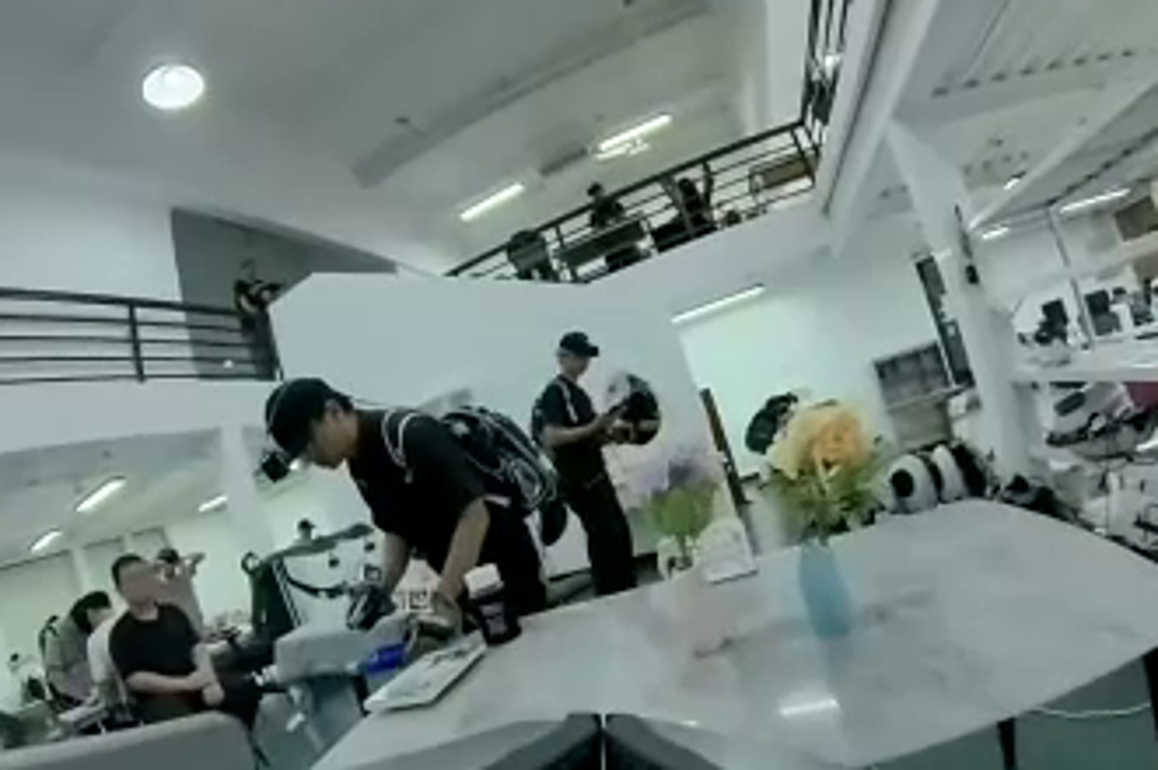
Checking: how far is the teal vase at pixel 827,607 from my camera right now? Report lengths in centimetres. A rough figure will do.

64 cm

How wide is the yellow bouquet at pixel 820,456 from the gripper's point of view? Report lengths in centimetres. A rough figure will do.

13 cm

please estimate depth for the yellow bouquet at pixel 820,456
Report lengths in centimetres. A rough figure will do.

58 cm

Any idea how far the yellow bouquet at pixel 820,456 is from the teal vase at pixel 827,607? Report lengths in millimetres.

207 mm

